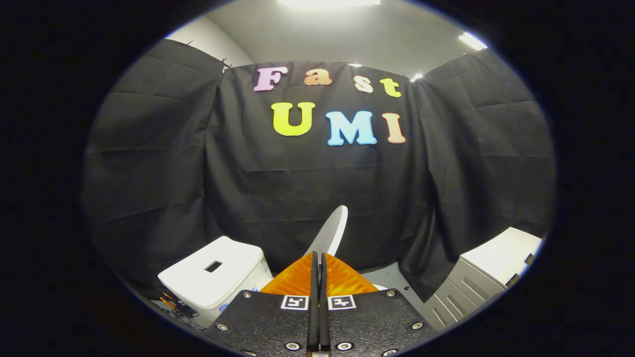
Pick the nearer of the white toilet tank @ x=215, y=277 and the surface at x=272, y=196.
=> The white toilet tank @ x=215, y=277, by the look of it.
what's the real distance the surface at x=312, y=201 to the white toilet tank @ x=215, y=277
I need it in cm. Round it.
=> About 88 centimeters, straight-line.
Work out how far the surface at x=420, y=150 is from the camera's viewpoint. I need it in cm. Round it.
=> I'd say 114 centimeters.
Distance between the surface at x=341, y=124 and the surface at x=286, y=260 please
I need it in cm. Round it.
=> My estimate is 126 centimeters.
Could you check if the surface at x=286, y=260 is closer to the camera than 200 centimeters? (yes/no)
=> yes
Tell me the distance from the camera to the surface at x=343, y=150. I need it in cm. Round it.
=> Looks like 116 centimeters.
I want to know how far the surface at x=341, y=124 is from the camera. I need it in cm. Round it.
=> The surface at x=341, y=124 sits about 117 centimeters away.
